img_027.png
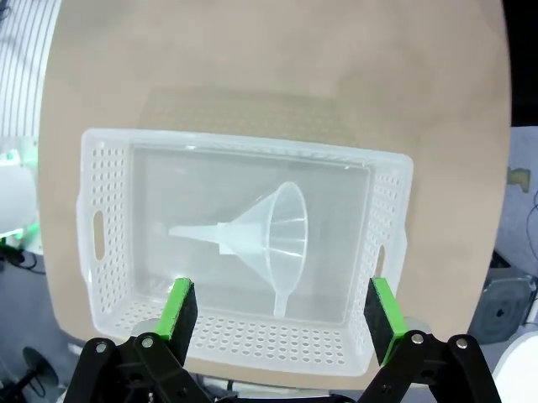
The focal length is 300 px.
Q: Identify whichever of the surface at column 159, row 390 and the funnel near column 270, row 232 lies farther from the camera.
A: That's the funnel near column 270, row 232.
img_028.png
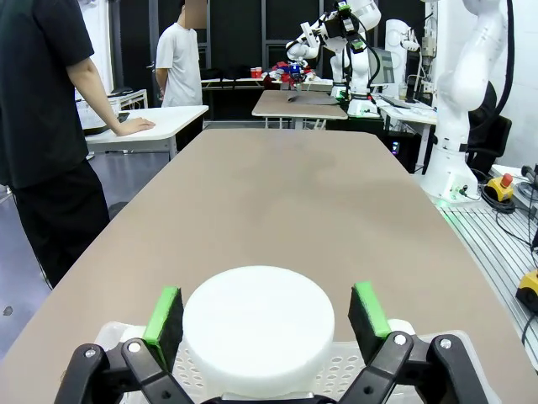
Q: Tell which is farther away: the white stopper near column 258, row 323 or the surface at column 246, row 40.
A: Looks like the surface at column 246, row 40.
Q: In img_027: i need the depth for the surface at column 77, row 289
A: Close to 35.3 cm.
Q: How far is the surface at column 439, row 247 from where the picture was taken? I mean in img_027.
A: Estimated at 31.0 cm.
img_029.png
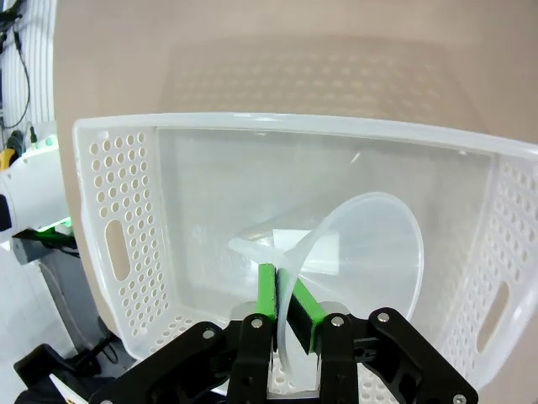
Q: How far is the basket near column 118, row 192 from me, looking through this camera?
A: Depth: 21.5 cm.
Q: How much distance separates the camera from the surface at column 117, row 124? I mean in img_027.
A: Depth: 31.0 cm.
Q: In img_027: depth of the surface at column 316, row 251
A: Estimated at 31.9 cm.
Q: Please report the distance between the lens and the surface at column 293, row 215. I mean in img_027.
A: Close to 31.4 cm.
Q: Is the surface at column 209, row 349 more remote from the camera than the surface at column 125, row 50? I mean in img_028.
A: no
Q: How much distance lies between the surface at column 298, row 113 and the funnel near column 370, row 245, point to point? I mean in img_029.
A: Close to 10.7 cm.
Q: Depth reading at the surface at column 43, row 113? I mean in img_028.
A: 72.8 cm.
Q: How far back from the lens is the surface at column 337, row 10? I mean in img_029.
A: It's 16.7 cm away.
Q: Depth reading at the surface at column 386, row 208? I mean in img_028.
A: 51.9 cm or so.
